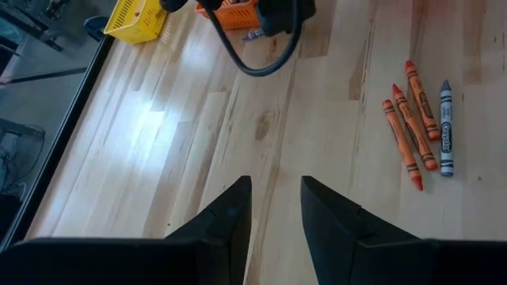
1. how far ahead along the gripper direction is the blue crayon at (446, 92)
13.6 cm forward.
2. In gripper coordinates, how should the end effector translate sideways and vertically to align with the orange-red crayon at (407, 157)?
The sideways and vertical offset from the gripper's axis to the orange-red crayon at (407, 157) is 12.5 cm to the right and 3.3 cm down.
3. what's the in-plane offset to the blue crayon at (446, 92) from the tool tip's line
The offset is 16.2 cm to the right and 2.1 cm up.
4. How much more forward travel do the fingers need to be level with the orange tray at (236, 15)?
About 32.2 cm, forward only.
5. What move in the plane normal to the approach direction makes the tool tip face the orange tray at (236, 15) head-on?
Move 3.9 cm to the left and 10.6 cm up.
